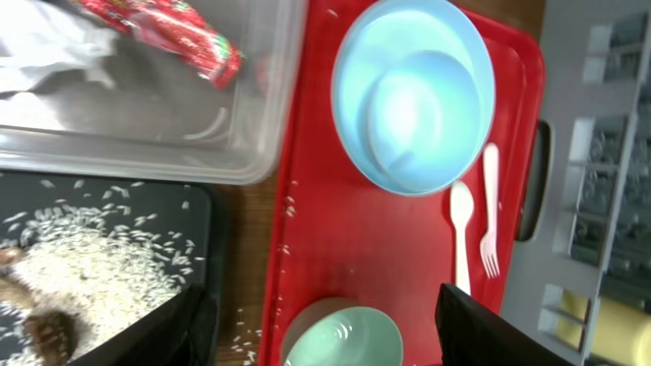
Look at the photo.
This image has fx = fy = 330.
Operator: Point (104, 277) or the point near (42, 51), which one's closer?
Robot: the point near (42, 51)
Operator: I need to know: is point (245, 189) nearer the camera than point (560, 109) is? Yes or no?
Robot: yes
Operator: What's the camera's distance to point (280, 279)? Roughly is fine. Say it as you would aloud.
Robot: twelve inches
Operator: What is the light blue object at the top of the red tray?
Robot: A bowl on a plate
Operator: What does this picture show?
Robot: A red tray holds light blue and pale green dishes with a white spoon and fork, surrounded by a clear bin with a red wrapper, a black tray of scattered rice-like grains, and a grey basket, with dark gripper fingers at the bottom.
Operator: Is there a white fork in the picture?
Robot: Yes, there is
